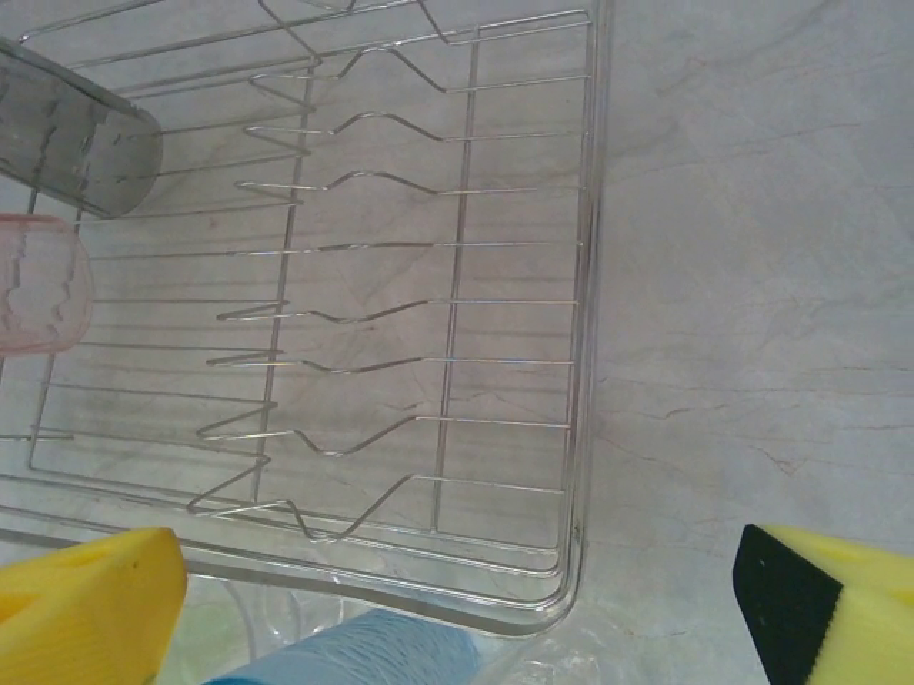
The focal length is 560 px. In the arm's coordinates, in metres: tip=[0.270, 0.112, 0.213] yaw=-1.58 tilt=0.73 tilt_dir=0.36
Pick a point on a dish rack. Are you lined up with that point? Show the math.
Dish rack: at (324, 378)
Where the gripper would land, going straight down: (582, 495)
Gap right in the image: about -0.151 m
Gap up in the image: about 0.068 m
Image right, in the arm's axes = (cos(yaw), sin(yaw)) = (cos(-1.58), sin(-1.58)) = (-0.009, -1.000)
Image up, in the arm's axes = (-sin(yaw), cos(yaw)) = (1.000, -0.009)
Move = gap right * image right + gap up * image up = -0.151 * (-0.009, -1.000) + 0.068 * (1.000, -0.009) = (0.069, 0.150) m
Goal = tip + move = (0.270, 0.112) + (0.069, 0.150) = (0.339, 0.262) m
Distance to move = sqrt(0.069^2 + 0.150^2) = 0.165 m
Lined up (within 0.02 m)? 0.165 >= 0.02, so no
